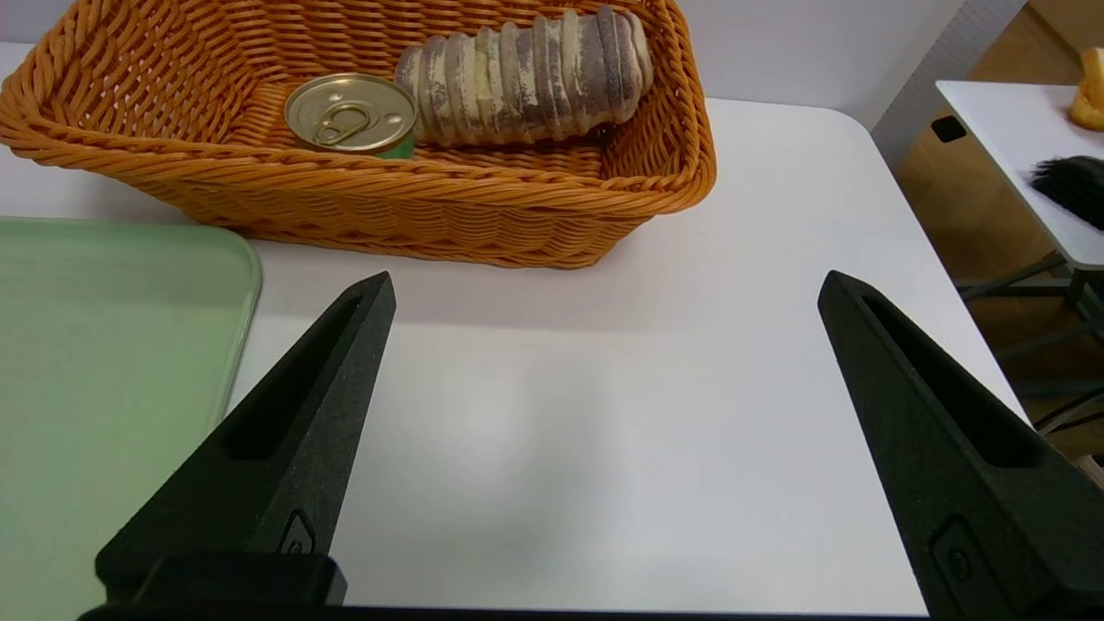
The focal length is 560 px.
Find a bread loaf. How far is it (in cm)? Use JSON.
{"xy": [525, 78], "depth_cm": 31.0}
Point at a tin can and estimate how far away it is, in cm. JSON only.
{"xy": [349, 113], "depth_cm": 30.3}
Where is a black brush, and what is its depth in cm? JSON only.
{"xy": [1070, 182], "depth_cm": 80.5}
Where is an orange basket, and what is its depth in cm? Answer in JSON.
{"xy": [389, 215], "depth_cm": 27.1}
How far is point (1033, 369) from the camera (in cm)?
127.5
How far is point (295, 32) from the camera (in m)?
0.354
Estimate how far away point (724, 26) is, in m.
0.392
